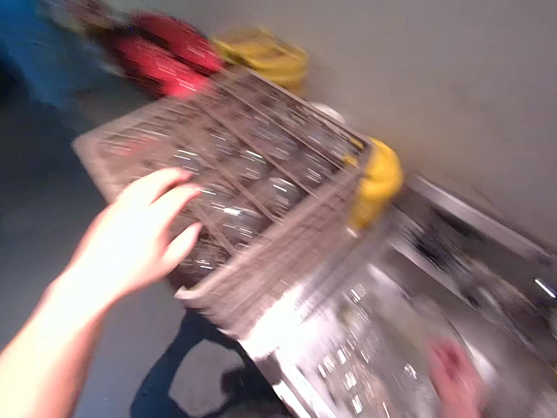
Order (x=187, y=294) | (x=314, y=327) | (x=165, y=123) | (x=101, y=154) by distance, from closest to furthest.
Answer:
(x=187, y=294) → (x=101, y=154) → (x=165, y=123) → (x=314, y=327)

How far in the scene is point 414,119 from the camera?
76.9 cm

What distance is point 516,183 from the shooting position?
2.255ft

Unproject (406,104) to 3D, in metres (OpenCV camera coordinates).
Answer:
(0.418, -0.340, 0.772)

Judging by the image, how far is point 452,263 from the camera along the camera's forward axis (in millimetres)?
755

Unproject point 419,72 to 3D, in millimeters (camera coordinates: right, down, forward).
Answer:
(418, -406, 703)

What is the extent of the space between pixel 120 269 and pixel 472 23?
0.85 m

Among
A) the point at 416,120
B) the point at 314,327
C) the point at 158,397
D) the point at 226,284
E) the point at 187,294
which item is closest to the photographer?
the point at 187,294

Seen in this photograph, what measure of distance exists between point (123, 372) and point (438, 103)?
1870mm

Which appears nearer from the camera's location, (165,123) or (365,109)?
(165,123)

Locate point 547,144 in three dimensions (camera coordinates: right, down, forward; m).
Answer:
(0.609, -0.146, 0.535)

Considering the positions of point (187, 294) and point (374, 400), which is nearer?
point (187, 294)

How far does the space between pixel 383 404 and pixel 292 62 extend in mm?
1155

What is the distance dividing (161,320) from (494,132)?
178.1 cm

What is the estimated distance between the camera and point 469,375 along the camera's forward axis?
526mm

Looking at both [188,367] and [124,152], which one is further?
[188,367]

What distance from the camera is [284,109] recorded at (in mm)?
629

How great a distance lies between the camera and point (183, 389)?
1.35 m

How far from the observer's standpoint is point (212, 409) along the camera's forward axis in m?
1.31

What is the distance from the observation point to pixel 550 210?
0.61 meters

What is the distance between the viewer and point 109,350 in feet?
4.17

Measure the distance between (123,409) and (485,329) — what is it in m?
1.69

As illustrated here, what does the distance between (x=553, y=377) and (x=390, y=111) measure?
0.89 metres
